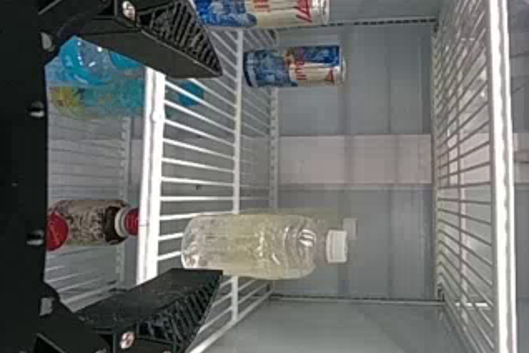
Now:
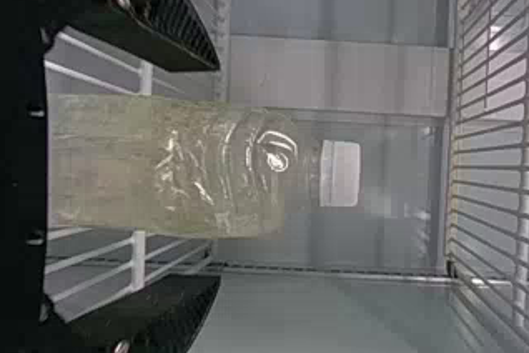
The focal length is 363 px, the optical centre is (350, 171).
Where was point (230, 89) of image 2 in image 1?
[280, 172]
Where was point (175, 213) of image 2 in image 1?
[264, 269]
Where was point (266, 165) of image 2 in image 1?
[302, 246]
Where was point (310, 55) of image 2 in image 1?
[333, 146]
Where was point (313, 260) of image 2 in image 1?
[342, 291]
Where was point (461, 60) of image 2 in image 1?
[438, 144]
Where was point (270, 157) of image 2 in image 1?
[303, 242]
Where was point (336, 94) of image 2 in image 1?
[352, 171]
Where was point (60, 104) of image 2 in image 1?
[213, 220]
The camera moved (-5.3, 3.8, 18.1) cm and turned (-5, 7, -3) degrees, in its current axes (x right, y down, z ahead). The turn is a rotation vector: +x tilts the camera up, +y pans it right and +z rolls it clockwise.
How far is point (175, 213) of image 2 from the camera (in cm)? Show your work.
Same point in image 1: (264, 269)
Lens distortion: small
Without the rotation = (264, 269) rotated by (5, -7, 3) degrees = (213, 233)
Disparity in x = 213 − 175 = 38 px
Pixels from centre = 213 − 350 = -137 px
Depth = (focal length × move right − pixels from centre × move ahead) ÷ disparity = (363 × (-5.3) − (-137) × 18.1) ÷ 38 = (-1923.9 − (-2479.7)) ÷ 38 = 555.8 ÷ 38 = 14.6 cm
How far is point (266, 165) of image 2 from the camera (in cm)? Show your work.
Same point in image 1: (302, 246)
Lens distortion: small
Without the rotation = (302, 246) rotated by (5, -7, 3) degrees = (254, 211)
Disparity in y = 211 − 165 = 46 px
Pixels from centre = 211 − 171 = 40 px
Depth = (focal length × move down − pixels from centre × move ahead) ÷ disparity = (363 × 3.8 − 40 × 18.1) ÷ 46 = (1379.4 − 724) ÷ 46 = 655.4 ÷ 46 = 14.2 cm
